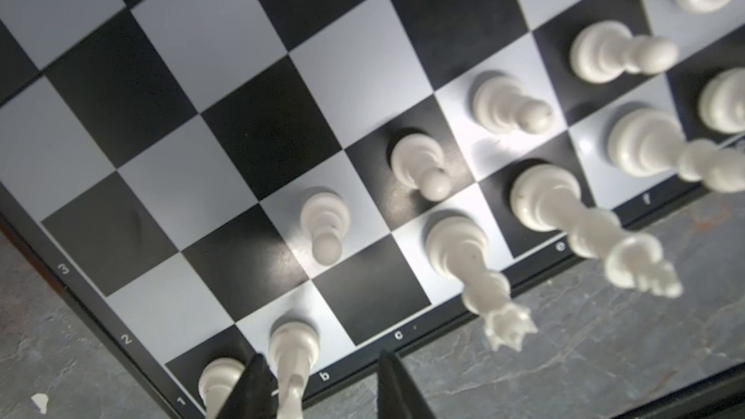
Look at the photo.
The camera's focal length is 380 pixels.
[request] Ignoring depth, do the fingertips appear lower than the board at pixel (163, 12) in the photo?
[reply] Yes.
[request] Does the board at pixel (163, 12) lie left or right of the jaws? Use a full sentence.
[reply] From the hand's current position, the board is to the left.
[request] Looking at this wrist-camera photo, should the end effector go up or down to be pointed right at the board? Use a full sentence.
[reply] As shown by the wrist cam, the gripper reaches the board in aim by moving up.
